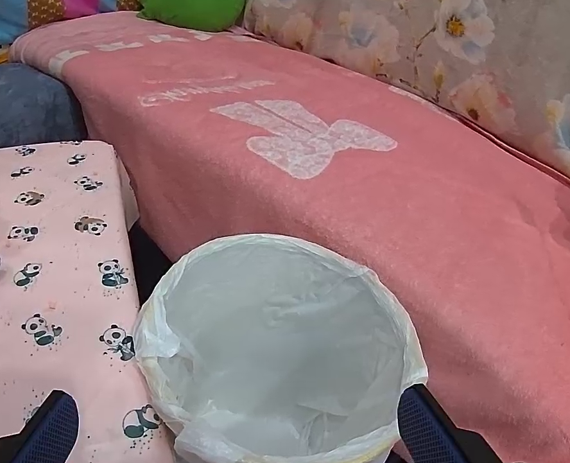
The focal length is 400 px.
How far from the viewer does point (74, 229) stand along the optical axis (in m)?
0.378

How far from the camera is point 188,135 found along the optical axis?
0.524 meters

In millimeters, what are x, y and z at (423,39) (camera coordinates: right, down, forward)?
(355, -490, 882)

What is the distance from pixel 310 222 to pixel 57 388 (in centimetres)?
30.0

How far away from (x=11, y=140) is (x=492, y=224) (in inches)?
35.00

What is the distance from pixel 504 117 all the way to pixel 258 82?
0.581 meters

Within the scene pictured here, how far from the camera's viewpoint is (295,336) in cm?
47.1

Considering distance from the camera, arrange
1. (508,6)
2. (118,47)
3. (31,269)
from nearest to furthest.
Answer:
(31,269)
(508,6)
(118,47)

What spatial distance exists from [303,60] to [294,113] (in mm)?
452

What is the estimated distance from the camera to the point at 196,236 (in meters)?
0.561

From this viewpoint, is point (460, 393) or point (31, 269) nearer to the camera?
point (31, 269)

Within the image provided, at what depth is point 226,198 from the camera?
0.500 m

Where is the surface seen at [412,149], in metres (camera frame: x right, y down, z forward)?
(0.217, -0.142, 0.647)

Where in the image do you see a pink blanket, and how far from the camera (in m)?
[367, 188], 0.500 m

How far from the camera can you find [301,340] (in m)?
0.469

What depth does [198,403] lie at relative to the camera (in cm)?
45.6

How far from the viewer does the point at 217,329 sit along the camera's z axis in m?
0.452

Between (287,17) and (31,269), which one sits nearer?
(31,269)
